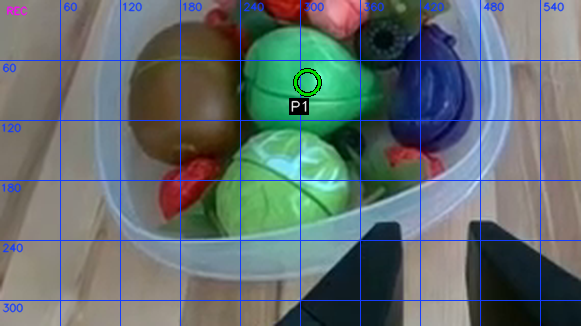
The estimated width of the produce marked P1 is 6.0 cm.
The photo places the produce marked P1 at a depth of 27.5 cm.
